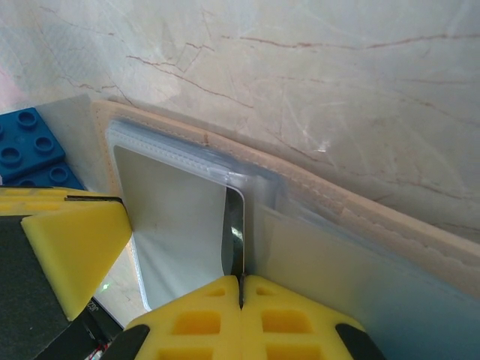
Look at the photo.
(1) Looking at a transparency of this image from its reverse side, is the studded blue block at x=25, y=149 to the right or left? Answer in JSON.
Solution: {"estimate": "right"}
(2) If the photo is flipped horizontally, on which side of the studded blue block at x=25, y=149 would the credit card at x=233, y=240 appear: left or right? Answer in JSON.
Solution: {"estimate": "left"}
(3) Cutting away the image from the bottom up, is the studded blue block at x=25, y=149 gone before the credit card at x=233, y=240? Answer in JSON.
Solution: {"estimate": "no"}
